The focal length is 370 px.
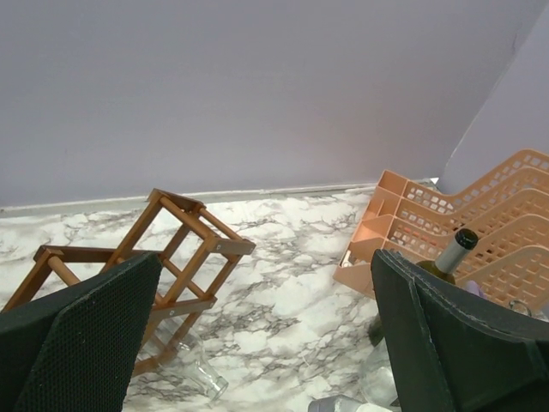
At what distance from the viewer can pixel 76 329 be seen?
88 mm

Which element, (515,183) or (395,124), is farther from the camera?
(395,124)

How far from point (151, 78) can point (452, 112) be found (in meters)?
0.735

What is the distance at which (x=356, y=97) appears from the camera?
0.818 m

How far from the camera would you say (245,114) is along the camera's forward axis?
0.766 meters

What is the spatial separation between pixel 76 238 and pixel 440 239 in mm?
743

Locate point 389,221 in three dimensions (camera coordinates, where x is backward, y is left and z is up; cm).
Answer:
(-80.5, -25.2, -3.5)

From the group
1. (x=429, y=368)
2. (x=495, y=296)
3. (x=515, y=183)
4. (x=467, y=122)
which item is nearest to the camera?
(x=429, y=368)

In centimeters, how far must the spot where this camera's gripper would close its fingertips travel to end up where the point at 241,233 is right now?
66.7

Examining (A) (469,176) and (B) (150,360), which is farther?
(A) (469,176)

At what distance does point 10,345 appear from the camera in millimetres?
66

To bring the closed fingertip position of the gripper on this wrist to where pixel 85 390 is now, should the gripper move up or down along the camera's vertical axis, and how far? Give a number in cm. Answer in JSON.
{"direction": "down", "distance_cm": 2.5}

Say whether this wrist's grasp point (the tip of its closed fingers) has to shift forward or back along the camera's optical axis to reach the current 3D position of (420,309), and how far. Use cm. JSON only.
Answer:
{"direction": "back", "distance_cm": 4.9}

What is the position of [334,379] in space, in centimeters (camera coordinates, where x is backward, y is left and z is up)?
(-61.2, -10.0, -29.0)

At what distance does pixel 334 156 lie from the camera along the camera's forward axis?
929 millimetres

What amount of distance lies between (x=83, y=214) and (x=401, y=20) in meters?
0.744

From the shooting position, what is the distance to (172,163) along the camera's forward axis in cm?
80.1

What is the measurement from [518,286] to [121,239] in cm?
71.6

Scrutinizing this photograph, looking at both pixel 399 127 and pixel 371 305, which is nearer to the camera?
pixel 371 305

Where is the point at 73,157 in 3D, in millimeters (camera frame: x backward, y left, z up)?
(-722, 388, 93)

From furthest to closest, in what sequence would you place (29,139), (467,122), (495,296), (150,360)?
(467,122), (29,139), (495,296), (150,360)

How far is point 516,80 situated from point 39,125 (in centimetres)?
102.9

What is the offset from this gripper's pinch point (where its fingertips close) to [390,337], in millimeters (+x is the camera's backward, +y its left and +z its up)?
(22, -44, -25)

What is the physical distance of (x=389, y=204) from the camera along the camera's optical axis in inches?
34.57

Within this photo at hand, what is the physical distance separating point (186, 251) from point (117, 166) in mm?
224

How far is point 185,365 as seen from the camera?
1.926 feet

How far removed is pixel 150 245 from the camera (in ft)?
2.439
